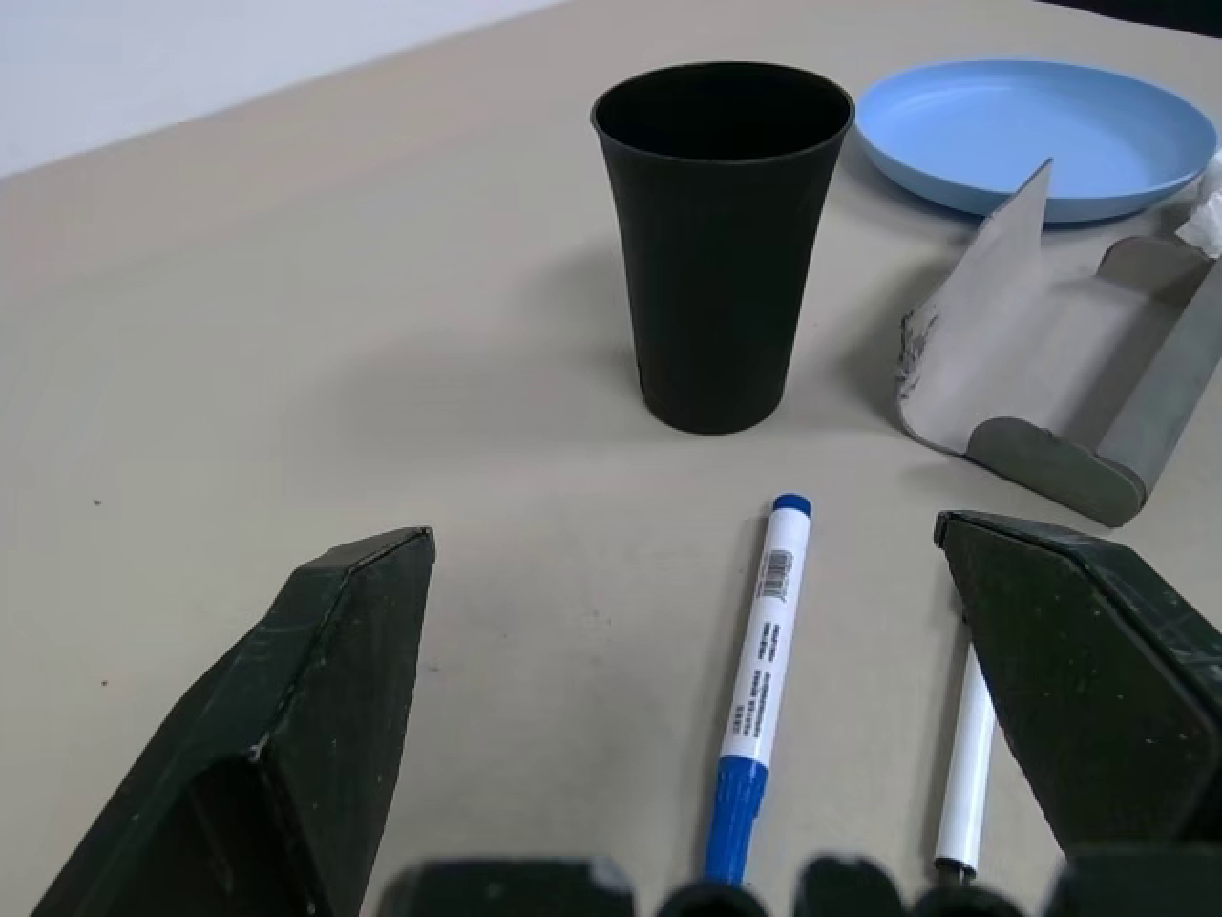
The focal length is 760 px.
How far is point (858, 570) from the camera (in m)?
0.224
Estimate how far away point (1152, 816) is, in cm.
6.5
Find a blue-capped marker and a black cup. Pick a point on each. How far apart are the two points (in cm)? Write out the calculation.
Blue-capped marker: at (753, 705), depth ≈ 17.8 cm
Black cup: at (720, 239), depth ≈ 20.4 cm
Gap in the image plane ≈ 11.8 cm
Depth gap = 20.4 - 17.8 = 2.6 cm
Straight-line distance = √(gap in the image plane² + depth gap²) = √(11.8² + 2.6²) = 12.1 cm
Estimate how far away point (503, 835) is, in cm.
17.5
